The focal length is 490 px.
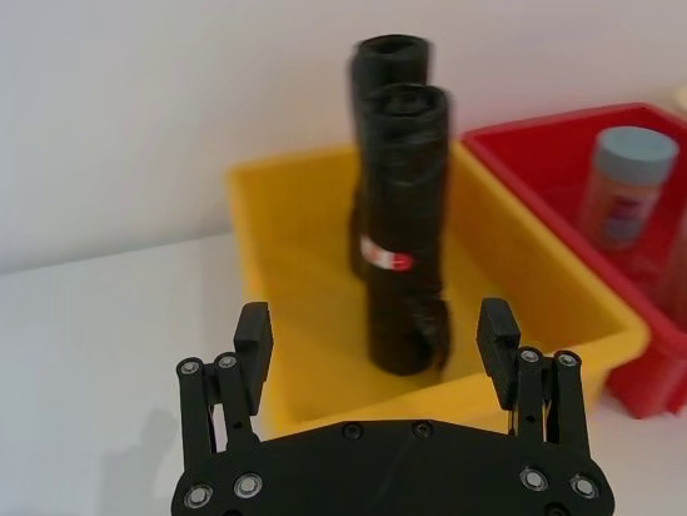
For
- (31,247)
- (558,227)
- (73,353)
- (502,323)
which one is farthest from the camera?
(31,247)

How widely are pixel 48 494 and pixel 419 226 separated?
0.236 metres

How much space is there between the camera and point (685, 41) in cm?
43.2

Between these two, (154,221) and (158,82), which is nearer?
(158,82)

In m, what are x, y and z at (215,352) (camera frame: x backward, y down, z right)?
(-0.327, 0.062, -0.084)

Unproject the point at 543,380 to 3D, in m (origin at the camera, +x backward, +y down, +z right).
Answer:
(-0.146, 0.037, 0.060)

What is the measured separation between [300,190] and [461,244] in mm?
135

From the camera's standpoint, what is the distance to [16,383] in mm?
313

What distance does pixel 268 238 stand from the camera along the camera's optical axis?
403mm

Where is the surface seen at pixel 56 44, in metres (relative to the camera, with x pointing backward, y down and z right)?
(-0.306, -0.131, -0.175)

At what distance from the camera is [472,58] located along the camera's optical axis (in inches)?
15.30

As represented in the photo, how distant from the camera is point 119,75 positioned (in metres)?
0.325

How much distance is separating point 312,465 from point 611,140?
334 millimetres

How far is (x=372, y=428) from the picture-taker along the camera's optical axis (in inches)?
4.53

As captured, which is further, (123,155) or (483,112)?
(483,112)

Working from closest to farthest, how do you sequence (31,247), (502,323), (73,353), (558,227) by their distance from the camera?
1. (502,323)
2. (558,227)
3. (73,353)
4. (31,247)

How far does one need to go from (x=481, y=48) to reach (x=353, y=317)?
0.771 ft

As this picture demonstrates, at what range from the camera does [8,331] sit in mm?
348

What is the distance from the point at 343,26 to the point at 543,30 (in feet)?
0.555

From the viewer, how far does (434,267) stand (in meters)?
0.255

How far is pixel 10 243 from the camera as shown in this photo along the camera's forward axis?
37.6cm

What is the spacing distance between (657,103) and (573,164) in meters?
0.124

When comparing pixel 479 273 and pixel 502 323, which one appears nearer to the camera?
pixel 502 323
